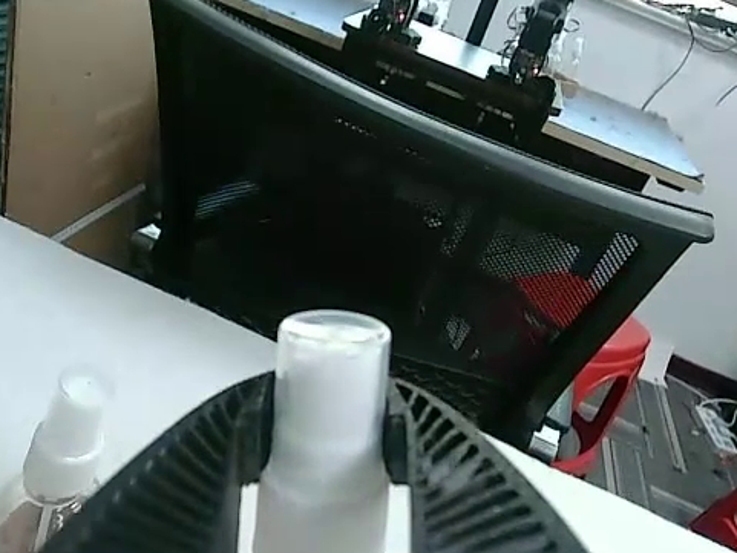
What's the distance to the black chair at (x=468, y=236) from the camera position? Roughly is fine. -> I'd say 63 centimetres.
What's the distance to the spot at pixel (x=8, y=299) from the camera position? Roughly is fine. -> I'd say 46 centimetres.
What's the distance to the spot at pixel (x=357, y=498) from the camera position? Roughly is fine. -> I'd say 13 centimetres.
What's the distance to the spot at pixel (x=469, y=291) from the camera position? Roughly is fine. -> I'd say 67 centimetres.
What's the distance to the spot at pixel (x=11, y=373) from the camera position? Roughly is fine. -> I'd say 41 centimetres.
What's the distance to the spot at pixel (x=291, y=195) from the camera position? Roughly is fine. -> I'd say 65 centimetres.
